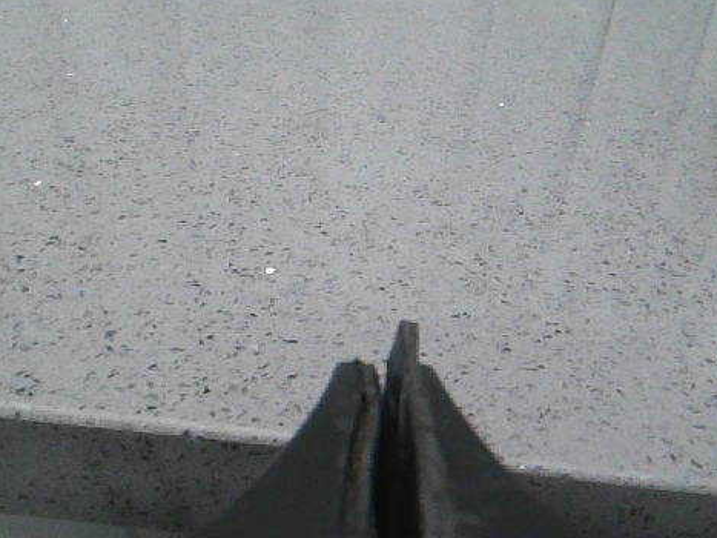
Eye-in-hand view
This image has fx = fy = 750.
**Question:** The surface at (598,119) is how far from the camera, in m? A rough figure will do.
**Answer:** 0.38 m.

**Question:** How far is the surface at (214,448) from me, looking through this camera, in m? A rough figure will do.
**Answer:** 0.19 m.

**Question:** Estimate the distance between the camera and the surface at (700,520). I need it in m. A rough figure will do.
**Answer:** 0.18 m.

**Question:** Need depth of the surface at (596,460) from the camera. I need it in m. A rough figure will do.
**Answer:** 0.19 m.

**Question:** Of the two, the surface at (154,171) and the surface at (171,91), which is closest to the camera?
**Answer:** The surface at (154,171).

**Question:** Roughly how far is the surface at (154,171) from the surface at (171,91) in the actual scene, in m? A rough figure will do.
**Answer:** 0.09 m.

